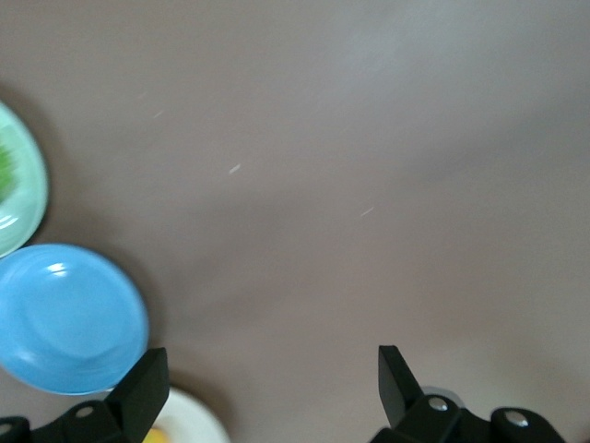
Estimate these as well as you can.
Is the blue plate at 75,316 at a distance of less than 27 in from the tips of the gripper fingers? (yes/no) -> yes
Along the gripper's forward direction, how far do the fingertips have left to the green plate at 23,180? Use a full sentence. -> The axial distance from the jaws to the green plate at 23,180 is 24.4 cm.
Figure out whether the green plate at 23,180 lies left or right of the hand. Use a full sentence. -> The green plate at 23,180 lies to the gripper's left.
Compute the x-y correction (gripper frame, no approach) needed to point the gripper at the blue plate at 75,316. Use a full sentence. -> Aligning the claw with the blue plate at 75,316 in the gripper's frame takes 25.9 cm to the left and 8.5 cm down.
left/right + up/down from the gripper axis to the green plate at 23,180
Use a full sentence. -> The in-plane displacement from the gripper axis to the green plate at 23,180 amounts to 29.2 cm to the left and 8.0 cm up.
